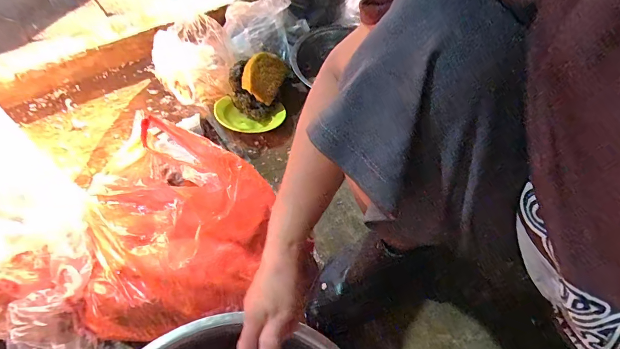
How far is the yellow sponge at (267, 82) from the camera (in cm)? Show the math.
Edges: (276, 55), (254, 97)
True size ≈ 9.6 cm
Size in pixels = √((276 − 254)² + (97 − 55)²) = 47 px
Focal length ≈ 340 px
Distance from the camera = focal length × true size ÷ size in pixels = 340 × 9.6 ÷ 47 = 69.4 cm
